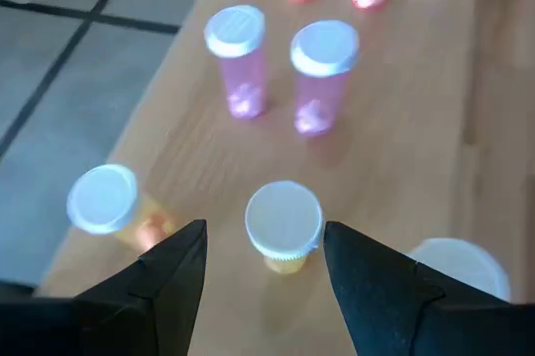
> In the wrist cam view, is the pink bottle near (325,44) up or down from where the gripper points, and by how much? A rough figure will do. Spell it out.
up: six centimetres
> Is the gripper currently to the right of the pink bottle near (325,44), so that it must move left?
no
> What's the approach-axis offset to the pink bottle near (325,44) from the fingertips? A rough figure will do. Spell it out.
five centimetres
